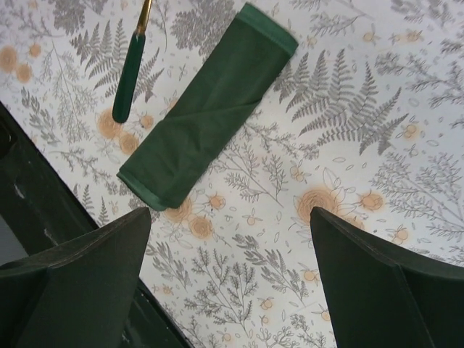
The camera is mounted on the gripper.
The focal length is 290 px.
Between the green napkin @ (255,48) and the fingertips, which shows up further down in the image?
In the image, the fingertips appear further down.
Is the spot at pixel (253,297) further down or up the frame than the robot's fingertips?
The spot at pixel (253,297) is further down in the frame.
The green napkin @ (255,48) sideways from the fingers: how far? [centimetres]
2.6 centimetres to the right, approximately.
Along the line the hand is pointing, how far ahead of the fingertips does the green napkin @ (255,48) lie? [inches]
Around 8.8 inches forward.
